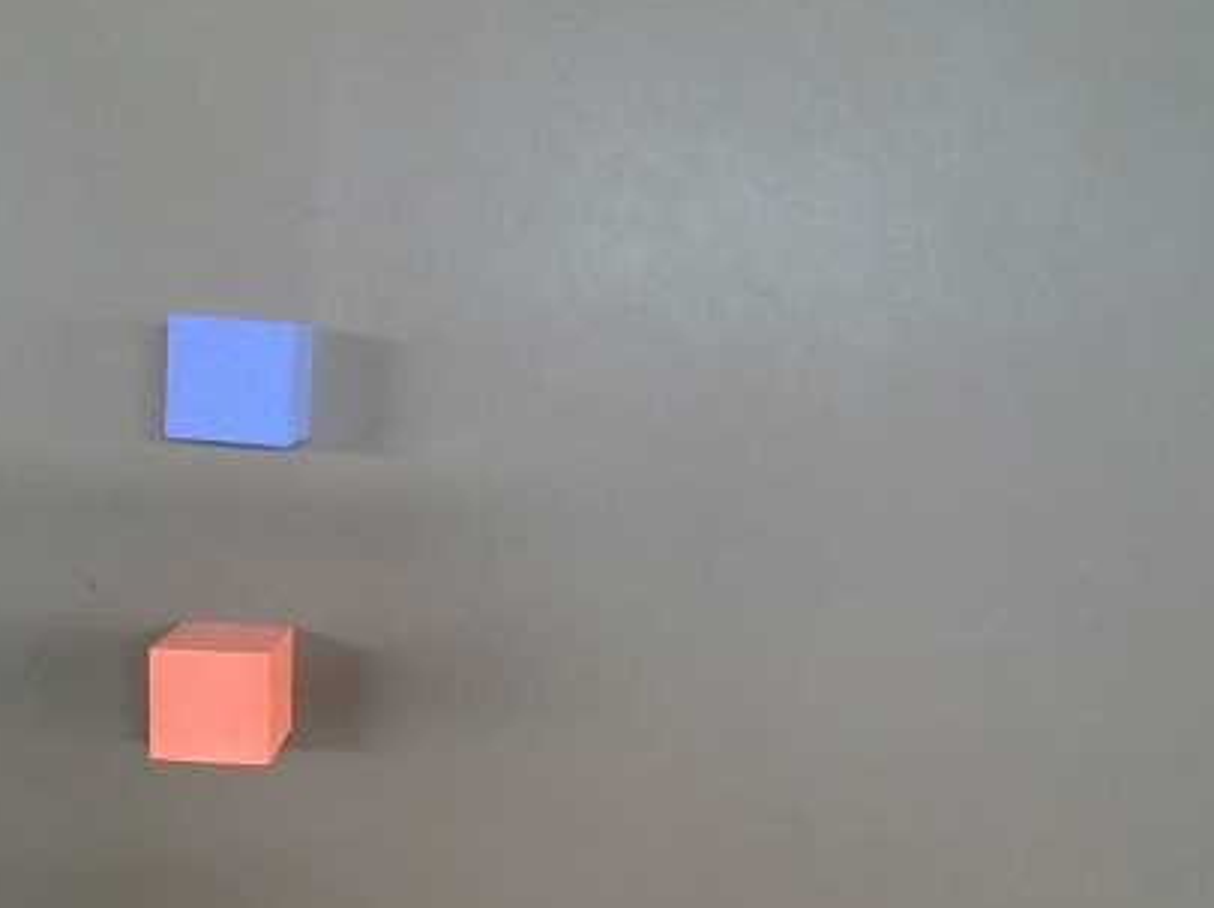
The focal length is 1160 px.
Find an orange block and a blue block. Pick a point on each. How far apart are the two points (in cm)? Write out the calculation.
Orange block: pixel (223, 678), depth ≈ 59.0 cm
Blue block: pixel (235, 373), depth ≈ 56.2 cm
Gap in the image plane ≈ 15.2 cm
Depth gap = 59.0 - 56.2 = 2.8 cm
Straight-line distance = √(gap in the image plane² + depth gap²) = √(15.2² + 2.8²) = 15.5 cm
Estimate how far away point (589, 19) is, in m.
0.585
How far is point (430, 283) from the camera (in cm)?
61.1
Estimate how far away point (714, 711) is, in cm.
66.1
